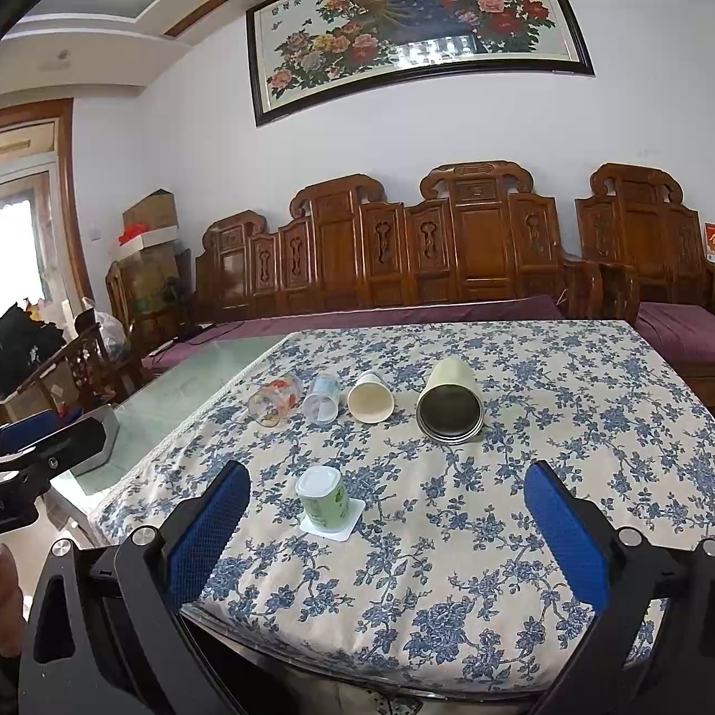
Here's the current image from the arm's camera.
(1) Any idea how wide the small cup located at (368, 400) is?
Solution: ~7.3cm
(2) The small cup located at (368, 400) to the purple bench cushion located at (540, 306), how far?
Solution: ~101.6cm
